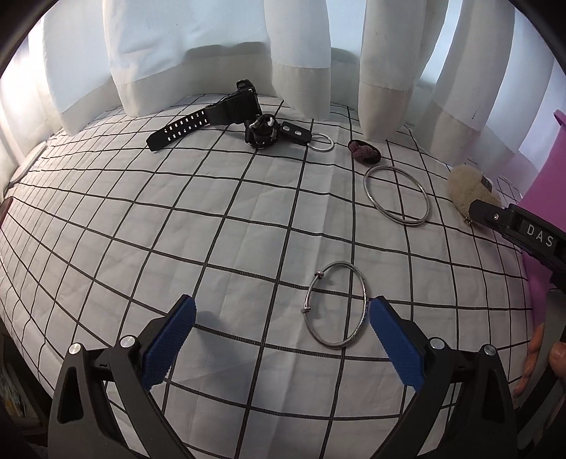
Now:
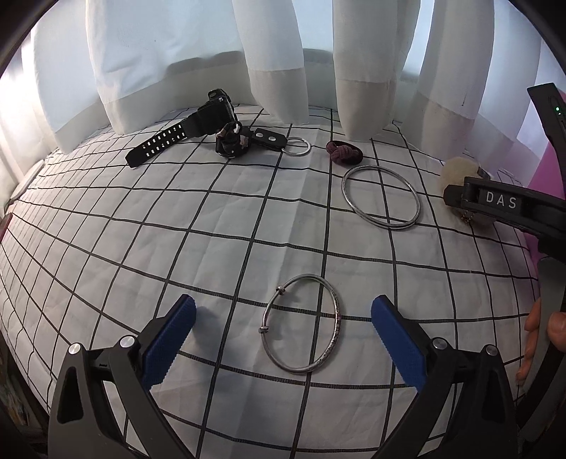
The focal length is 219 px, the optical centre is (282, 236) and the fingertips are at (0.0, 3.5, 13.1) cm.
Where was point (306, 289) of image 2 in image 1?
[338, 274]
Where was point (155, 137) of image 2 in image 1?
[177, 122]
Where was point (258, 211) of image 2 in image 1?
[292, 202]
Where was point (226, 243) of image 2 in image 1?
[265, 230]
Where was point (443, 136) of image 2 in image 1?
[452, 144]
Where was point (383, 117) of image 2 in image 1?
[399, 121]
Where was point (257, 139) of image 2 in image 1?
[284, 133]
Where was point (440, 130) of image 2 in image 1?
[450, 138]
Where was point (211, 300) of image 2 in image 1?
[253, 283]
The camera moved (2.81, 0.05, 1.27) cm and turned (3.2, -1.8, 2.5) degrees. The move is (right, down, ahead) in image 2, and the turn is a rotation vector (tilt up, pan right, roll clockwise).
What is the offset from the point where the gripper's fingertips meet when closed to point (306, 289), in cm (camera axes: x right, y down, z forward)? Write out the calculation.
In image 1: (338, 274)
Lens distortion: small
Without the rotation = (338, 274) rotated by (-3.2, 1.8, -2.5) degrees = (348, 284)
Parallax in x = 348 - 306 = 42 px
Pixels from centre = 348 - 282 = 66 px
Depth = (focal length * move right - pixels from centre * move ahead) / parallax = (219 * 2.81 - 66 * 1.27) / 42 = (615.39 - 83.82) / 42 = 531.57 / 42 = 12.7 cm
Right of the camera: about 1.4 cm
Down from the camera: about 3.2 cm
Offset = (right, down, depth) - fingertips = (1.4, 3.2, 12.7) - (0.0, 3.5, 13.1) = (1.4, -0.3, -0.4) cm
Would the fingertips close on that exact spot? yes
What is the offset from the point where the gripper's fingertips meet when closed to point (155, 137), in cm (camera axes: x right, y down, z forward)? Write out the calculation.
In image 1: (177, 122)
Lens distortion: too large to triangulate
Depth: about 19.9 cm
Right of the camera: about -14.6 cm
Down from the camera: about -11.2 cm
Offset = (right, down, depth) - fingertips = (-14.6, -11.2, 19.9) - (0.0, 3.5, 13.1) = (-14.6, -14.7, 6.8) cm
Would the fingertips close on that exact spot? no
